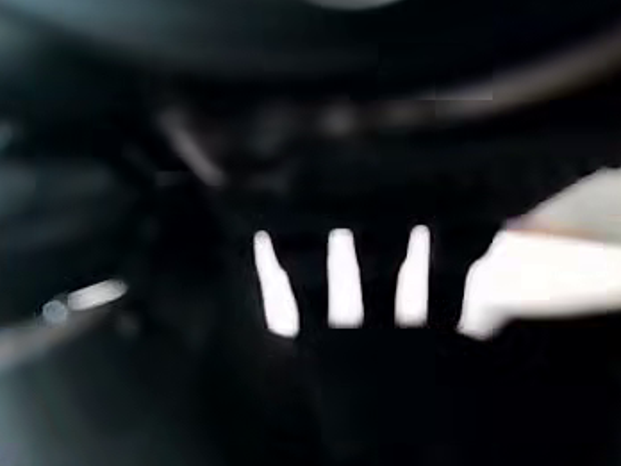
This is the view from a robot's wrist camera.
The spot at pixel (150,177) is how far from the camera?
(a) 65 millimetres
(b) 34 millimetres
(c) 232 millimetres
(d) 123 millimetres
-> (a)
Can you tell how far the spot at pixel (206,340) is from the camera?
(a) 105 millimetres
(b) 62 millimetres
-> (b)
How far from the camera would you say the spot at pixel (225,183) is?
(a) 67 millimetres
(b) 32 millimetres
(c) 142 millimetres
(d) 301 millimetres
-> (a)
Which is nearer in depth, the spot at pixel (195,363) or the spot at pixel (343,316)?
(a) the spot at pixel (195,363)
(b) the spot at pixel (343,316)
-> (a)
